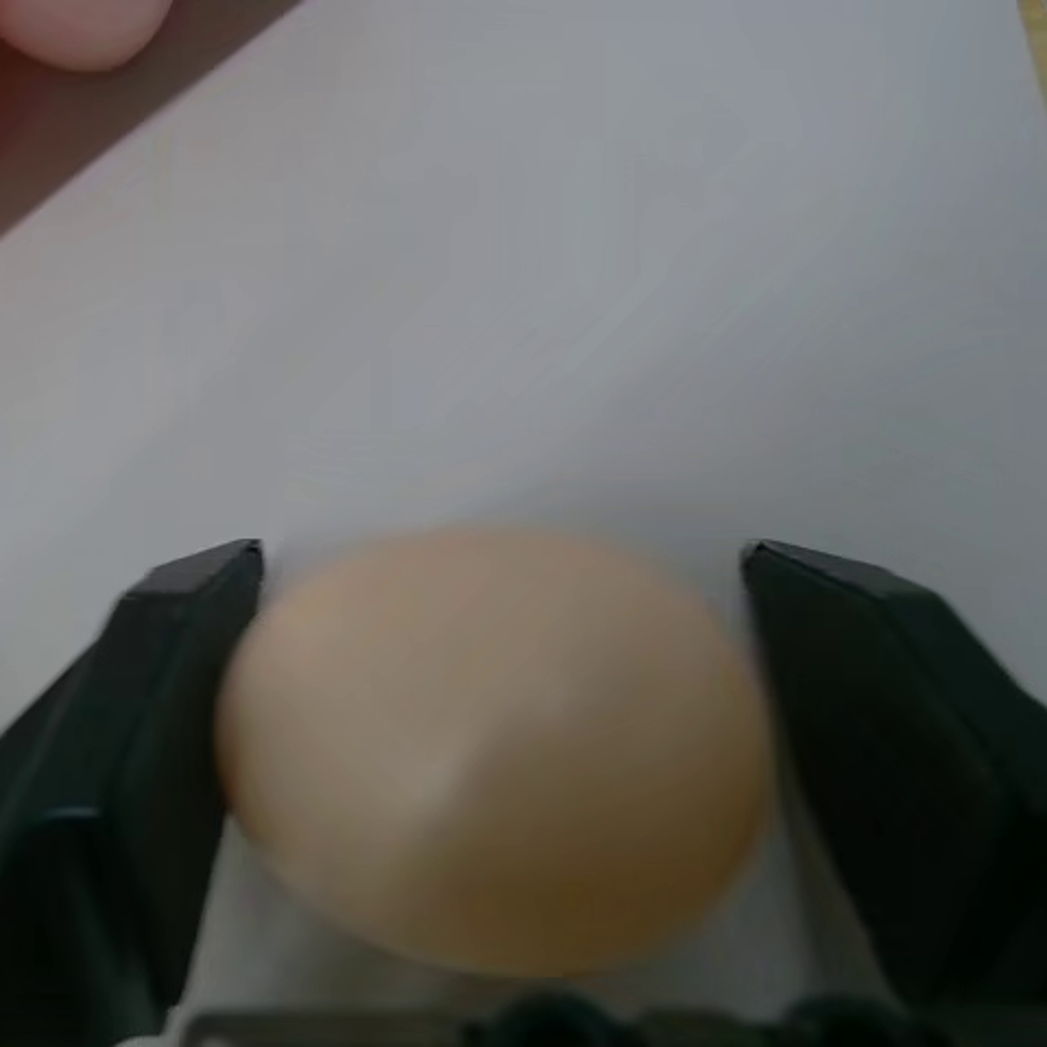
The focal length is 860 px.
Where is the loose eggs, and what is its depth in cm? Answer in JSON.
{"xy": [489, 742], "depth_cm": 6.6}
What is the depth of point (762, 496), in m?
0.100
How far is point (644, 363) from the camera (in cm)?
11.1
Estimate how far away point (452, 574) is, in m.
0.078
